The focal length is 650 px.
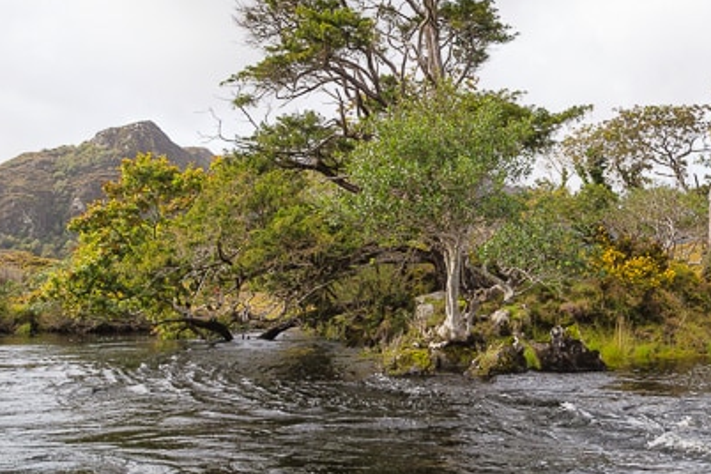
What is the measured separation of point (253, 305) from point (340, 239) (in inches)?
614

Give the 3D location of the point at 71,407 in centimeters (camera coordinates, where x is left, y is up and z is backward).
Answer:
(587, -351, -1513)

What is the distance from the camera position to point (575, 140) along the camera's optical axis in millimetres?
41304

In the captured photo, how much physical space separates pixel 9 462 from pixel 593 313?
1764 cm

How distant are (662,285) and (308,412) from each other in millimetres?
15124

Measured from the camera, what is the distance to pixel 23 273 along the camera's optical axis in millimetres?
51674

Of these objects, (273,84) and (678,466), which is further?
(273,84)

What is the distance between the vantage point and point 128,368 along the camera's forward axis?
2250 cm

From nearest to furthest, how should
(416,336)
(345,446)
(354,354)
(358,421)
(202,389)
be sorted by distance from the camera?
(345,446), (358,421), (202,389), (416,336), (354,354)

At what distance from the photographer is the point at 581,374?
57.6 feet

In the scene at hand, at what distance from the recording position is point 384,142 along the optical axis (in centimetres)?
1845

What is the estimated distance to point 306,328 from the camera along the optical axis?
33864 mm

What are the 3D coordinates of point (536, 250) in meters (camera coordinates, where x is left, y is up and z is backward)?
(-5.11, -0.37, -18.01)

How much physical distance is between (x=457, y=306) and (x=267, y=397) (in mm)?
6329

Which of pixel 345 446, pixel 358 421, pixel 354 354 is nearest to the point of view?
pixel 345 446

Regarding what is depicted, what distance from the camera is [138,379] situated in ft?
65.1

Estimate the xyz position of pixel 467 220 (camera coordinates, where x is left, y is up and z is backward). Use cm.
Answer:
(-324, 49, -1853)

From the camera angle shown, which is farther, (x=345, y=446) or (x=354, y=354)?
(x=354, y=354)

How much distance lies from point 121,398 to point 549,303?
1368cm

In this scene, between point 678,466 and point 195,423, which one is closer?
point 678,466

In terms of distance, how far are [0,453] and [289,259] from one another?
1324cm

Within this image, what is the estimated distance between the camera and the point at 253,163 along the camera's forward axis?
26.1 meters

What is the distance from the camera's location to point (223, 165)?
86.9ft
